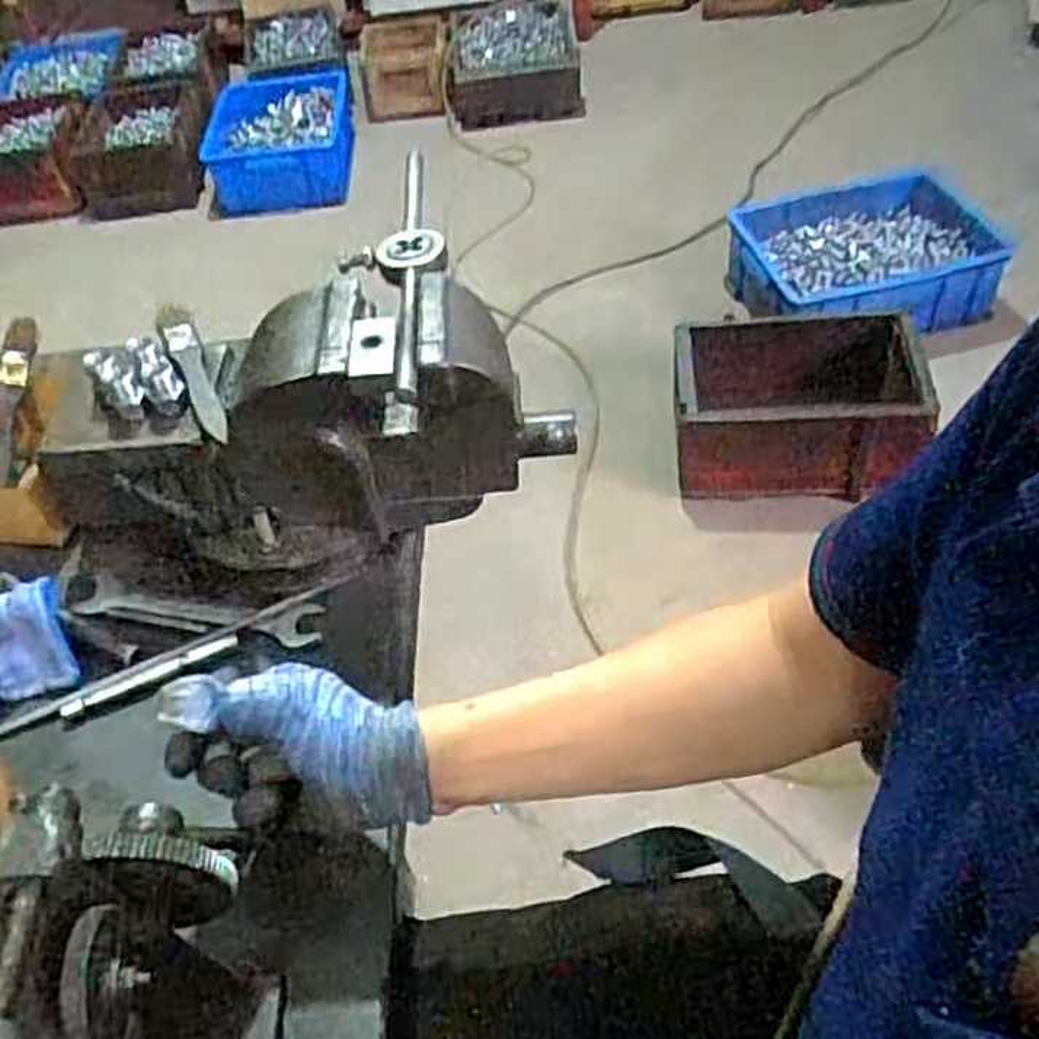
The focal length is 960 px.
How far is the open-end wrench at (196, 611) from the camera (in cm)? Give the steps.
Opposite edges: (77, 602), (320, 613)
Actual size across the view ≈ 15.7 cm
Size in pixels = √((320 - 77)² + (613 - 602)²) = 243 px
Depth = focal length · actual size / size in pixels = 960 · 15.7 / 243 = 62.0 cm
